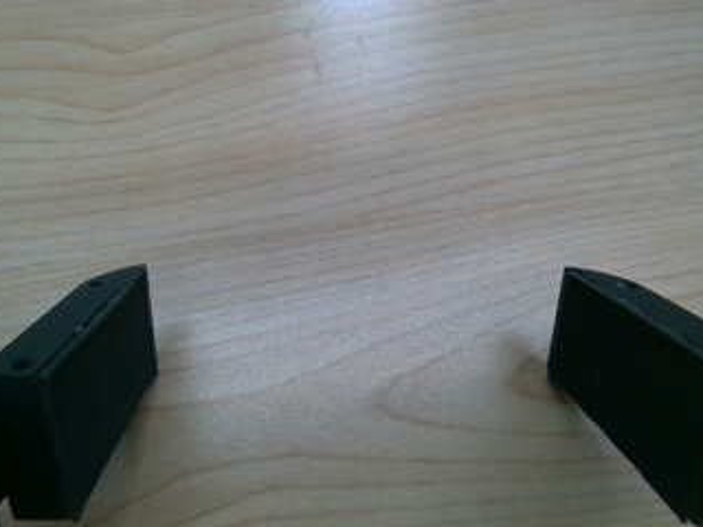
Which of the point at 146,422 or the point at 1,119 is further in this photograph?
the point at 1,119

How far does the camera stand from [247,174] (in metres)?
0.122

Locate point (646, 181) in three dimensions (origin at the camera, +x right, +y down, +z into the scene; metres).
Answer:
(0.077, -0.022, 0.132)

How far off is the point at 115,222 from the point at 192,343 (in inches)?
1.50

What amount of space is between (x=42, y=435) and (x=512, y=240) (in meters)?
0.104

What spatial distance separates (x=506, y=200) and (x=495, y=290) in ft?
0.086

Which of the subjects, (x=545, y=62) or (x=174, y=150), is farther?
(x=545, y=62)

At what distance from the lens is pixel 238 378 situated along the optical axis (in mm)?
98

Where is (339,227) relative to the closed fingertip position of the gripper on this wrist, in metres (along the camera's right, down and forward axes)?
(-0.003, -0.016, 0.003)

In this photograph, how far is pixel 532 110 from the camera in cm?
14.1

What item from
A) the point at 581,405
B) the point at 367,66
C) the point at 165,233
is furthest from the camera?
the point at 367,66

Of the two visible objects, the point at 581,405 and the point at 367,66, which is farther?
the point at 367,66

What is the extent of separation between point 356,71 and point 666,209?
0.091 metres

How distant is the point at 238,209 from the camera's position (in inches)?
4.62

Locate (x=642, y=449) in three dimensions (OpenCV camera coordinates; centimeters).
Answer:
(4.2, 2.7, 7.3)

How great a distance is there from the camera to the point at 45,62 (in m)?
0.136

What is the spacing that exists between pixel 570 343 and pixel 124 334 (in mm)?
76

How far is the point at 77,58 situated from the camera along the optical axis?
138 millimetres

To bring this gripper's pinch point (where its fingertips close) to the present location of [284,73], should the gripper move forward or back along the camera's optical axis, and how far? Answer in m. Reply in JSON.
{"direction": "forward", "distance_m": 0.026}

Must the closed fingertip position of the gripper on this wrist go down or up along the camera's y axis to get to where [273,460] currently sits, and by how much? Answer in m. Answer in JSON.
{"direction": "down", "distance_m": 0.031}

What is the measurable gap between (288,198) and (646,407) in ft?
0.276

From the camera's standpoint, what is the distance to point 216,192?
0.119 meters

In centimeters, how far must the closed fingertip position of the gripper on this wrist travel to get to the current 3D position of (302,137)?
4.7

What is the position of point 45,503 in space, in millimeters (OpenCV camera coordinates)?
(-41, 33, 61)

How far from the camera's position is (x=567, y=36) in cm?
15.7

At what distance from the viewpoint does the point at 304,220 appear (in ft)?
0.385

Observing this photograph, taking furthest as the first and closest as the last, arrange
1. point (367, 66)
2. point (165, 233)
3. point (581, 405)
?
1. point (367, 66)
2. point (165, 233)
3. point (581, 405)
